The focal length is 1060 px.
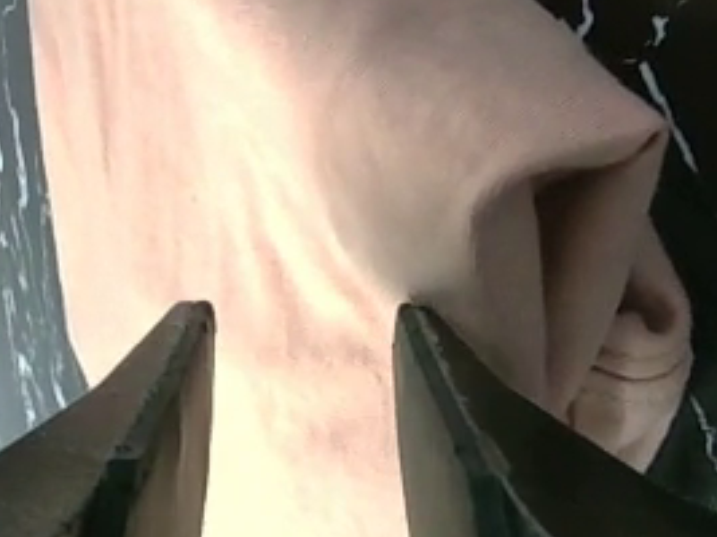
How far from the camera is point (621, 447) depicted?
15.9cm

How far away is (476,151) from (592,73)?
1.8 centimetres

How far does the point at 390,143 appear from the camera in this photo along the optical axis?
13.8 centimetres

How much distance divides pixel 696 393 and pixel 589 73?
0.055m

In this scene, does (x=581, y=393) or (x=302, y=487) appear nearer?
(x=581, y=393)

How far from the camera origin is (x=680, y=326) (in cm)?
14.9

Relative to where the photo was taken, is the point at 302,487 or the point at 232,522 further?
the point at 232,522

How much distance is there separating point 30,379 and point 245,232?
0.436 metres

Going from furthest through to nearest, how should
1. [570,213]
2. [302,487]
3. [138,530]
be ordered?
[302,487] → [570,213] → [138,530]

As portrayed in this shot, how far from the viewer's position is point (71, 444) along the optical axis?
0.306ft

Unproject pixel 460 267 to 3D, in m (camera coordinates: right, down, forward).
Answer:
(0.013, 0.000, 0.134)

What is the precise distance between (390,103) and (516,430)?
0.182ft

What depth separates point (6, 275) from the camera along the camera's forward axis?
1.942 feet

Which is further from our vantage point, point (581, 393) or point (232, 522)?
point (232, 522)

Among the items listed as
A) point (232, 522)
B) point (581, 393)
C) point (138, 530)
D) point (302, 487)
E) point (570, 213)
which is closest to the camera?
point (138, 530)

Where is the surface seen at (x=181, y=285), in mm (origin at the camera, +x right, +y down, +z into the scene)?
(-42, 4, 249)

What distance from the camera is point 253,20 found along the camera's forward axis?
0.161 meters

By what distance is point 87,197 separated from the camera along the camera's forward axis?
1.022 feet

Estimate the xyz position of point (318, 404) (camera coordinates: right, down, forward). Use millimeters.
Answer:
(-7, 24, 191)

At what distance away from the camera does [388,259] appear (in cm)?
14.6

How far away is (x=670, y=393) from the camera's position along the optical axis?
15.5cm

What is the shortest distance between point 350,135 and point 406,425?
0.040m

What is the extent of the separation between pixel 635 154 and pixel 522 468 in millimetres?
53
